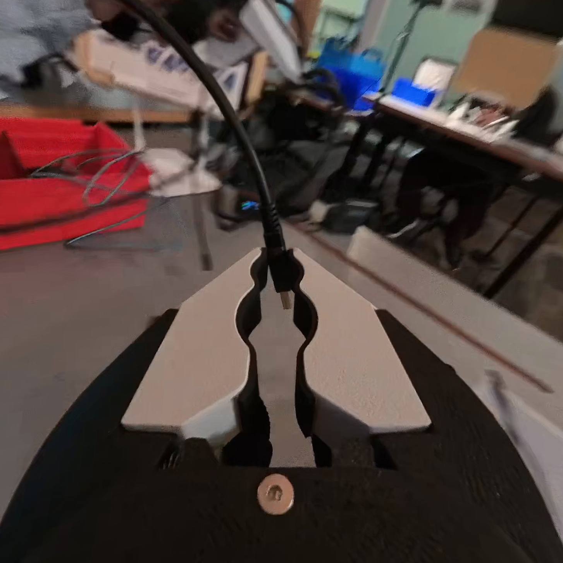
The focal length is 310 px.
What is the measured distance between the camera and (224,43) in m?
0.240

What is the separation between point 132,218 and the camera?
0.480 meters

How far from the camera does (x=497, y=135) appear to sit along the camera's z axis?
1.653 meters

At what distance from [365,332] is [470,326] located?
1.840 feet

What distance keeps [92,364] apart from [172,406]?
313 millimetres

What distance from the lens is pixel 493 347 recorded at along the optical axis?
523 mm

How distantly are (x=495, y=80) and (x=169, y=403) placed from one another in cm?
179.6

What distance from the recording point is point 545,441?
11.33 inches

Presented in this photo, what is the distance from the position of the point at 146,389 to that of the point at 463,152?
5.962ft

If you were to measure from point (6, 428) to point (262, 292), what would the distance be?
1.028ft

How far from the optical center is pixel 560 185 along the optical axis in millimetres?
1337

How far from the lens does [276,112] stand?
2573mm

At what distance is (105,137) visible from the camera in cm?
54.6

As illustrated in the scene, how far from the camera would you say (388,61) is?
3.473 m

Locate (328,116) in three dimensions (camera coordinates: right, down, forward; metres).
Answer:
(0.272, -0.968, 1.825)

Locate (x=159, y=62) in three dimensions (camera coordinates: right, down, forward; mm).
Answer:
(-227, -404, 570)

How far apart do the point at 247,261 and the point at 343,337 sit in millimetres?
51

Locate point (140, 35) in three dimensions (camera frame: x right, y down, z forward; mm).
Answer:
(-119, -206, 258)
